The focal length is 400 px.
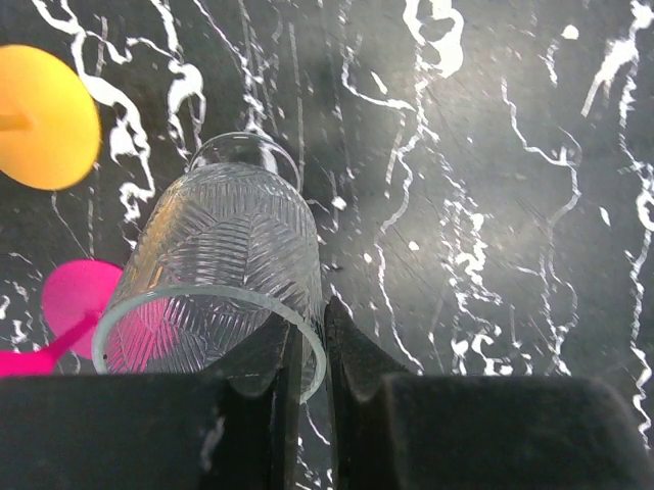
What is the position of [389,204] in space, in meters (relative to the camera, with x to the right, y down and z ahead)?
(0.038, -0.024, 0.220)

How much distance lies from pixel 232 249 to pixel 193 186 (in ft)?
0.116

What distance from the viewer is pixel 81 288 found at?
0.251 metres

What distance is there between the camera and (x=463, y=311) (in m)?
0.238

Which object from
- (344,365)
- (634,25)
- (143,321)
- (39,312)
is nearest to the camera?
(344,365)

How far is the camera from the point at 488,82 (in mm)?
195

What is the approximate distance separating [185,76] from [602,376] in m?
0.300

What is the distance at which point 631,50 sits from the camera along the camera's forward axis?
18.6 centimetres

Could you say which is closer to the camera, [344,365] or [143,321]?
[344,365]

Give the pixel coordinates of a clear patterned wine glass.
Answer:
(230, 255)

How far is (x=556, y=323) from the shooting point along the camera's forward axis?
0.774 ft

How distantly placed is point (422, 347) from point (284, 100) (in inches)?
6.53

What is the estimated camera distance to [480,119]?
201 millimetres

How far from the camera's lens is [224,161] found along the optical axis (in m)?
0.213

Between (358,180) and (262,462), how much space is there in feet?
0.565

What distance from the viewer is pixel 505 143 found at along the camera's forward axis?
20.4 centimetres

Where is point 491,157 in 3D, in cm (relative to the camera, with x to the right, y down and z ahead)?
(8.9, -4.7, 20.7)
